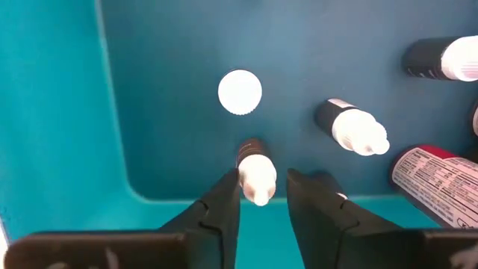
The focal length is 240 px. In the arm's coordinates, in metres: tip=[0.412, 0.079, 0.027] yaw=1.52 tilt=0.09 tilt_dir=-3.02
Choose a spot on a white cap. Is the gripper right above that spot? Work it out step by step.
White cap: at (254, 171)
Going straight down, the gripper lands at: (263, 176)
Error right in the image: about -0.004 m
Error up in the image: about 0.004 m
Image right, in the arm's axes = (cos(yaw), sin(yaw)) = (cos(1.52), sin(1.52)) = (0.051, 0.999)
Image up, in the arm's axes = (-sin(yaw), cos(yaw)) = (-0.999, 0.051)
Move = error right * image right + error up * image up = -0.004 * (0.051, 0.999) + 0.004 * (-0.999, 0.051) = (-0.004, -0.004) m
Target = tip + move = (0.412, 0.079) + (-0.004, -0.004) = (0.408, 0.075) m
Distance to move = sqrt((-0.004)^2 + (-0.004)^2) = 0.006 m
Lined up (within 0.02 m)? 0.006 < 0.02, so yes
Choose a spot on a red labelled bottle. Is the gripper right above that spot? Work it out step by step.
Red labelled bottle: at (437, 179)
Going straight down, the gripper lands at: (263, 176)
Error right in the image: about 0.084 m
Error up in the image: about -0.005 m
Image right, in the arm's axes = (cos(yaw), sin(yaw)) = (cos(1.52), sin(1.52)) = (0.051, 0.999)
Image up, in the arm's axes = (-sin(yaw), cos(yaw)) = (-0.999, 0.051)
Move = error right * image right + error up * image up = 0.084 * (0.051, 0.999) + (-0.005) * (-0.999, 0.051) = (0.009, 0.084) m
Target = tip + move = (0.412, 0.079) + (0.009, 0.084) = (0.421, 0.163) m
Distance to move = sqrt(0.009^2 + 0.084^2) = 0.084 m
Lined up (within 0.02 m)? 0.084 >= 0.02, so no
